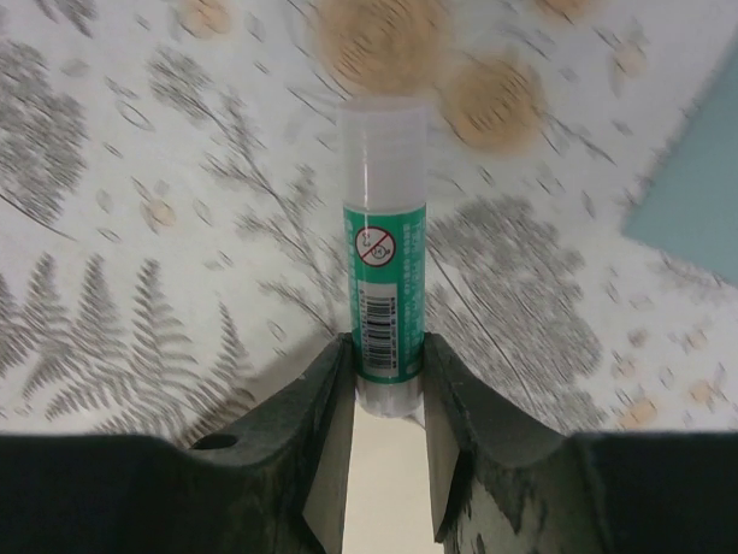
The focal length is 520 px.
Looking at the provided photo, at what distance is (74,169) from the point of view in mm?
175

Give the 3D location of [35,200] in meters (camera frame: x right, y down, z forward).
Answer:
(-0.113, -0.026, 0.180)

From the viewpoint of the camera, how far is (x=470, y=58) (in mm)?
157

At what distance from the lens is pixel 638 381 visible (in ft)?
0.67

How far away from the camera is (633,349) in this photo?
19.8 cm

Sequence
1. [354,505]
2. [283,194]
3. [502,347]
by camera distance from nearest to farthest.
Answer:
[283,194] < [502,347] < [354,505]

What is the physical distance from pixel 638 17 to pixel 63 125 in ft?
0.59

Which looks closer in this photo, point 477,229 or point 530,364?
point 477,229

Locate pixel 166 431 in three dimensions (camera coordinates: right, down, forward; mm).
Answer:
(-85, 65, 222)

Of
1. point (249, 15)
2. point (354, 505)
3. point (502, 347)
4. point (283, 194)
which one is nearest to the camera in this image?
point (249, 15)

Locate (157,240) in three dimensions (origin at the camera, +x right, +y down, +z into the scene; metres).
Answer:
(-0.074, -0.013, 0.185)

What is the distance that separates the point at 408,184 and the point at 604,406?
0.15 m

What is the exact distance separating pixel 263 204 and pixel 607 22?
0.397 ft

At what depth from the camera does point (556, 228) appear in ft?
0.58

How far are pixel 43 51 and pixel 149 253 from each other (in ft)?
0.23

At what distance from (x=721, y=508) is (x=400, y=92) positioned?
0.15 m

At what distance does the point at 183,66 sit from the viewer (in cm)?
16.1

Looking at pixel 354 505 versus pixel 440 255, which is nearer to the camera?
pixel 440 255

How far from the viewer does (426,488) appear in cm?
23.3

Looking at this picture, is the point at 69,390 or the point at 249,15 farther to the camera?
the point at 69,390

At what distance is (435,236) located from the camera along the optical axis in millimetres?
181

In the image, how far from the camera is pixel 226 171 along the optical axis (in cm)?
17.4

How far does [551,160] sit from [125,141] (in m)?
0.14
